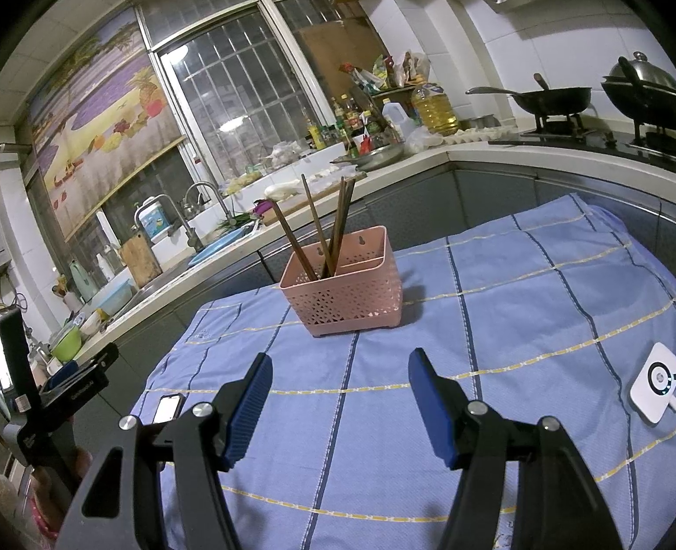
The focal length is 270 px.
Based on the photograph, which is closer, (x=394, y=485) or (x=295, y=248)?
(x=394, y=485)

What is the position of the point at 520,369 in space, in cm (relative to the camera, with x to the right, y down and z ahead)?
(19.9, 10.0, 23.2)

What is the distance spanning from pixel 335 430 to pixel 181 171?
1449 millimetres

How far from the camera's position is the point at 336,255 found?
1.330ft

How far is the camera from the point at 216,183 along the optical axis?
50.94 inches

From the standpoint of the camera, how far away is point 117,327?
0.777m

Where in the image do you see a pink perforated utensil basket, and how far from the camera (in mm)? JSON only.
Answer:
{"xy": [346, 292], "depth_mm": 367}

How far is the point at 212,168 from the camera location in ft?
4.212

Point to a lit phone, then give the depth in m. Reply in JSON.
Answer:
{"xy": [168, 409], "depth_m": 0.396}

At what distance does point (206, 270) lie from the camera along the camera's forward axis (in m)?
0.806

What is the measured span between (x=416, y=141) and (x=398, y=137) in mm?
129

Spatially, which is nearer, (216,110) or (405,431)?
(405,431)

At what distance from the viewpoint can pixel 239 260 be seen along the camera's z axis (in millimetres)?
826

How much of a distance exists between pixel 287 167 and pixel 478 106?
996 mm

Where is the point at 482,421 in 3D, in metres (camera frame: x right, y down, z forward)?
(0.044, 0.043, 0.064)

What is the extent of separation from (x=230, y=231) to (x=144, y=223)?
0.542m

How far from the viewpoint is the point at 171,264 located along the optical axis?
4.014 ft

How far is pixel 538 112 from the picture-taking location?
0.536 meters

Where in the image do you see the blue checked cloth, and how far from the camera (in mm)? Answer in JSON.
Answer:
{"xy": [491, 332], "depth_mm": 292}

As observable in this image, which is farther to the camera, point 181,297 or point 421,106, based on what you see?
point 421,106
